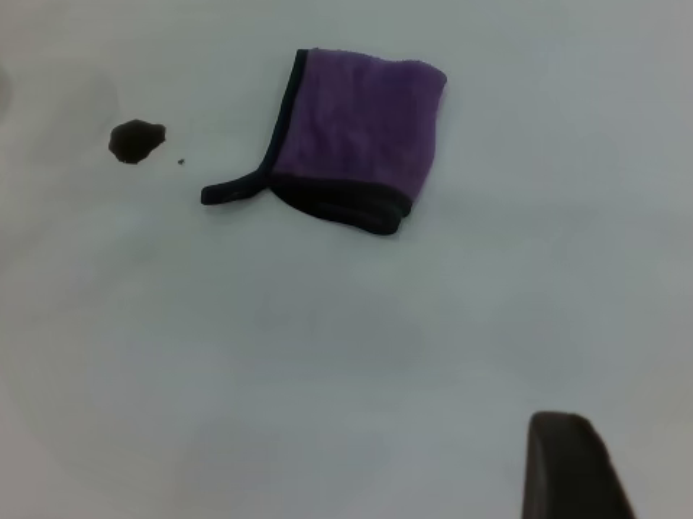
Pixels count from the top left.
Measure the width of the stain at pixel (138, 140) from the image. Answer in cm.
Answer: approx. 3.6 centimeters
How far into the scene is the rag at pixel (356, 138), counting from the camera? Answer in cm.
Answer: approx. 57.9 centimeters
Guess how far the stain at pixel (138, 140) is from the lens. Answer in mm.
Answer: approx. 612 millimeters
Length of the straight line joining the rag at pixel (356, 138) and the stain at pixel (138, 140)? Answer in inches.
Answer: approx. 6.1 inches
